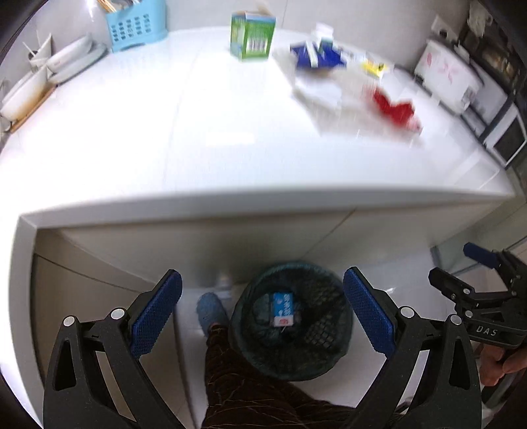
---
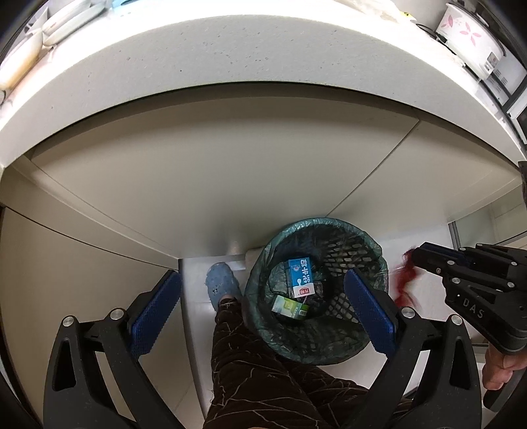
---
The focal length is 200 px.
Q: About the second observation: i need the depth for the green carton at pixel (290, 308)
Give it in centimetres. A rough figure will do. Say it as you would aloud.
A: fifty-one centimetres
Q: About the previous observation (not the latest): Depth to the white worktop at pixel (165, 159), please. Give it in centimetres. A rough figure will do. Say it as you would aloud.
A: fourteen centimetres
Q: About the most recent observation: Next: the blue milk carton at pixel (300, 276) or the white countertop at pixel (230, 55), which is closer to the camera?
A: the white countertop
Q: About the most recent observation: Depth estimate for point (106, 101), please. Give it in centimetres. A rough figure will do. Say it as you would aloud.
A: seven centimetres
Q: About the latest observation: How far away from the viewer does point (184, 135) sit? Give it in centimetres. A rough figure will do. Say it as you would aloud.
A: fourteen centimetres
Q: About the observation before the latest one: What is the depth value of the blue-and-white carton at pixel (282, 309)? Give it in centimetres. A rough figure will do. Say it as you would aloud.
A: sixty centimetres
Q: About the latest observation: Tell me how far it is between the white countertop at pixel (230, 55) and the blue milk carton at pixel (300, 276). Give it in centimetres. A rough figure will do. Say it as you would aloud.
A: fifty-three centimetres
